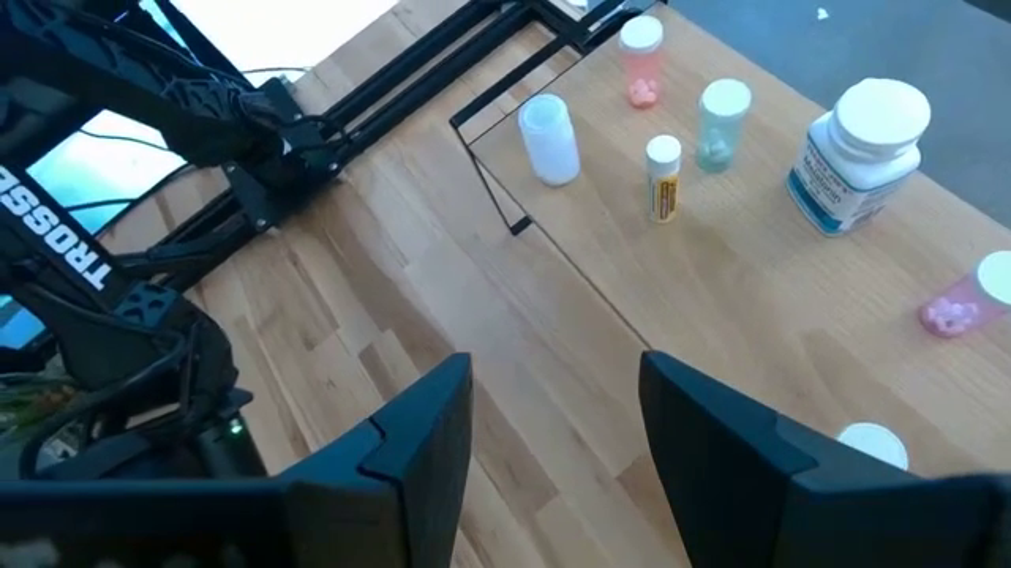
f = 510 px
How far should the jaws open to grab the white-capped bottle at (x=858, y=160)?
about 5.4 centimeters
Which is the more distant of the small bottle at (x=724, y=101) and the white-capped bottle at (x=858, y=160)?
the small bottle
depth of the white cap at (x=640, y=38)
about 32.4 centimeters
